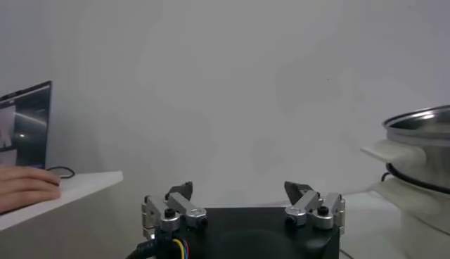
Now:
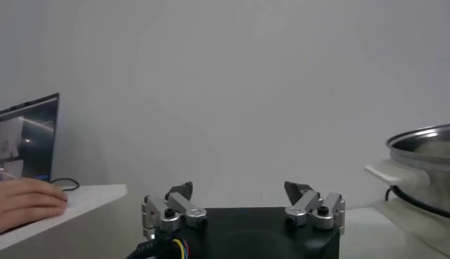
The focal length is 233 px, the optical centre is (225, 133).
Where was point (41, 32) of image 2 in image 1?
[30, 18]
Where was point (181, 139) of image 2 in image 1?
[177, 126]
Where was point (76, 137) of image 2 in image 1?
[71, 126]
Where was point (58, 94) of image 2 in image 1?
[50, 82]
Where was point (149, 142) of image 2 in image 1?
[145, 130]
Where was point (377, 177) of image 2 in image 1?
[373, 156]
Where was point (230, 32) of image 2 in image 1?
[226, 17]
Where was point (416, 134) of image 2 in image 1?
[413, 115]
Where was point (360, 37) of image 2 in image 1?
[357, 21]
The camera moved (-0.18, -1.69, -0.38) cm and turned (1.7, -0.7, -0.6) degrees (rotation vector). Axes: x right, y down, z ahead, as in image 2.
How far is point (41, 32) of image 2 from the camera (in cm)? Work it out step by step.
Match in image 1: (30, 18)
Lens distortion: small
Without the rotation = (30, 18) rotated by (-1.7, 0.7, 0.6) degrees = (39, 26)
Disparity in y = 26 - 32 = -6 px, too small to triangulate
Depth: about 71.5 cm
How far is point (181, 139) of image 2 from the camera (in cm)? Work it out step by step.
Match in image 1: (177, 126)
Lens distortion: small
Without the rotation = (177, 126) rotated by (-1.7, 0.7, 0.6) degrees = (180, 132)
Disparity in y = 132 - 139 = -7 px, too small to triangulate
Depth: about 68.8 cm
